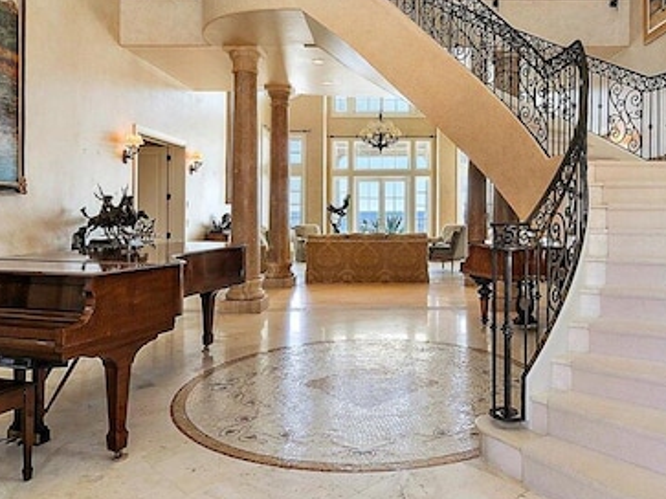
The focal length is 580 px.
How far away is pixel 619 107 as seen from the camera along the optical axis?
6.85 metres

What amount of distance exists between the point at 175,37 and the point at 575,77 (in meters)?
4.90

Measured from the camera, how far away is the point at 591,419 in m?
2.73

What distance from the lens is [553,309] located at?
3.44m

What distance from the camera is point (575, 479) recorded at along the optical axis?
2.58m

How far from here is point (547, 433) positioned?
297cm

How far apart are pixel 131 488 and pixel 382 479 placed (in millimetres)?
1229

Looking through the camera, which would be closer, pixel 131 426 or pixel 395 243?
pixel 131 426

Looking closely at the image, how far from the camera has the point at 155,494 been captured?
9.94 feet

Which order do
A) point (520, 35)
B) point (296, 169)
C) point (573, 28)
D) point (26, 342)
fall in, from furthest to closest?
point (296, 169) → point (573, 28) → point (520, 35) → point (26, 342)

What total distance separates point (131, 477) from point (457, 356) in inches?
117

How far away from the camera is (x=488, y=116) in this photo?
219 inches

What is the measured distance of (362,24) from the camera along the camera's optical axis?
19.3 ft

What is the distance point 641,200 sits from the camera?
4.17 metres

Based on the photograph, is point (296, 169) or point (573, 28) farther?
point (296, 169)

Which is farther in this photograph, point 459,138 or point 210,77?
point 210,77

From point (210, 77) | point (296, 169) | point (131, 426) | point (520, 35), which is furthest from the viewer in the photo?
point (296, 169)

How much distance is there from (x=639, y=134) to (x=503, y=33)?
214 cm

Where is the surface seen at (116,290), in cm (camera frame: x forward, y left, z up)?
(326, 112, -20)

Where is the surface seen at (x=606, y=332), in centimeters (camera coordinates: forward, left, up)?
(307, -150, -45)

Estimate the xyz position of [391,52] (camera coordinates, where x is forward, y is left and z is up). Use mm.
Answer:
(5841, -620, 2060)

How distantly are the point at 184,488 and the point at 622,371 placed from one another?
224cm

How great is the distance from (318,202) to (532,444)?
1364 cm
